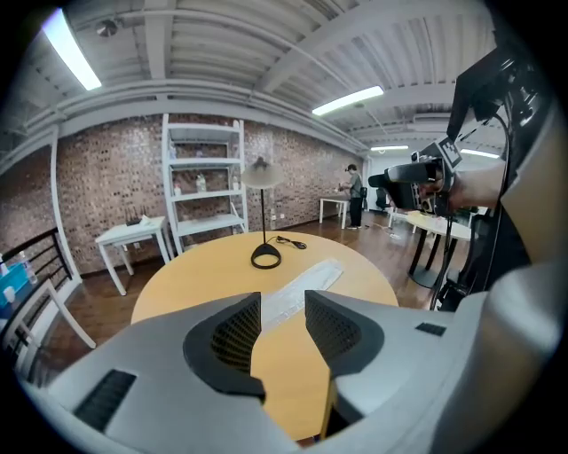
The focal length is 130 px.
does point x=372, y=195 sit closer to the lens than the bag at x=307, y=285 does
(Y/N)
N.
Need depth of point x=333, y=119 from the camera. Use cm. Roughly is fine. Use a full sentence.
The estimated depth of point x=333, y=119 from the camera is 301 cm.
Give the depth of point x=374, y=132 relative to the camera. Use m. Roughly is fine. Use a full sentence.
The z-distance from the camera to point x=374, y=132 is 3.56 m.
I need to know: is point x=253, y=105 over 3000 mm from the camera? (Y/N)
N.
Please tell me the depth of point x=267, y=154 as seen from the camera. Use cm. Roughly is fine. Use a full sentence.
The camera sees point x=267, y=154 at a depth of 251 cm.
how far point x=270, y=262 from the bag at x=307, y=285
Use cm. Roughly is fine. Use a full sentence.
Measured in 3D, the distance from point x=270, y=262 to the bag at x=307, y=285 is 21 cm.
